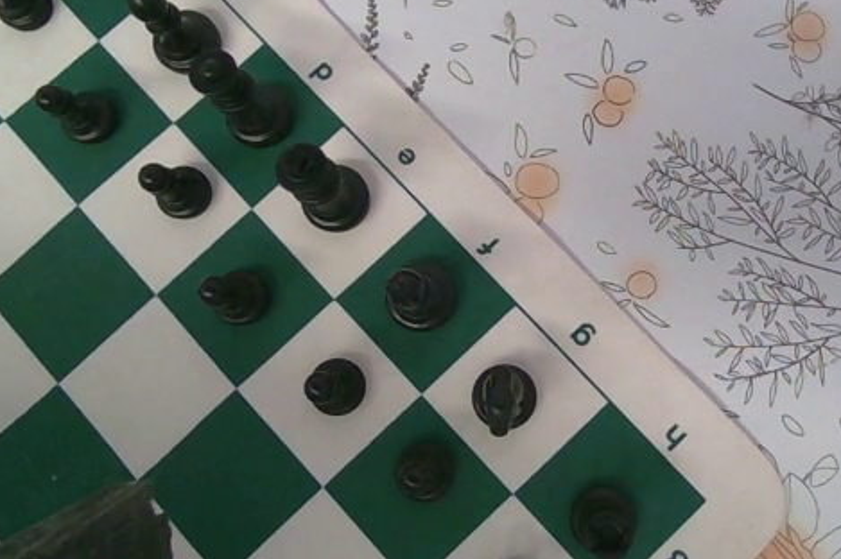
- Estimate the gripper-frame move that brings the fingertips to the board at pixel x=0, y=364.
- left: 15.5 centimetres, down: 5.3 centimetres and forward: 10.9 centimetres
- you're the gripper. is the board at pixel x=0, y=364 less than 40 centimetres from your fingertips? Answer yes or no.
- yes
